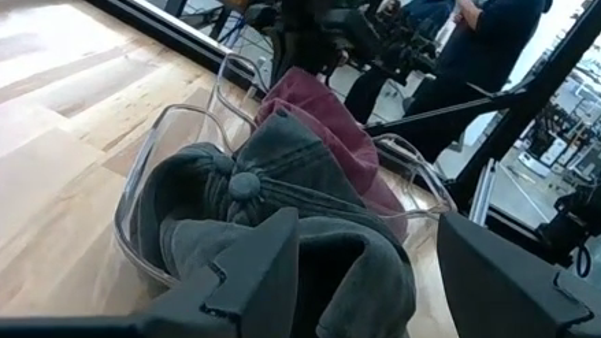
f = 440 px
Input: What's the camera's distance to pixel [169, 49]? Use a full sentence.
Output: The depth of pixel [169, 49] is 28.5 inches.
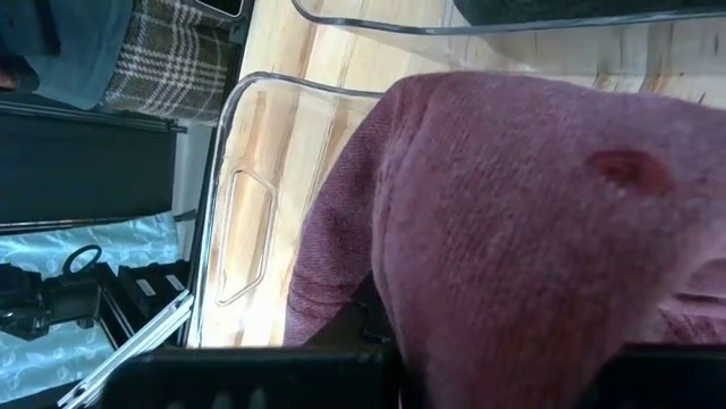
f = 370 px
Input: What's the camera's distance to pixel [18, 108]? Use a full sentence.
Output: The depth of pixel [18, 108] is 60.1 inches.
